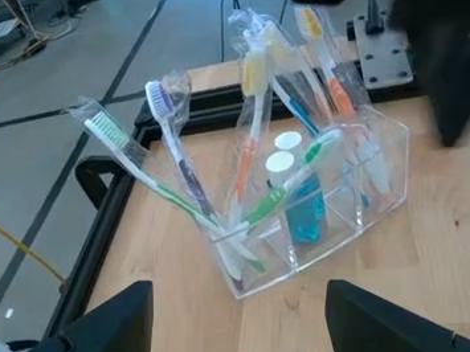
<question>Is the toothbrush @ 105,129 to the gripper's left or to its right?</question>
<answer>Left</answer>
<question>Question for the scene: gripper goes 4 inches ahead in its facing direction — is the toothbrush @ 105,129 still beyond it?</question>
<answer>Yes</answer>
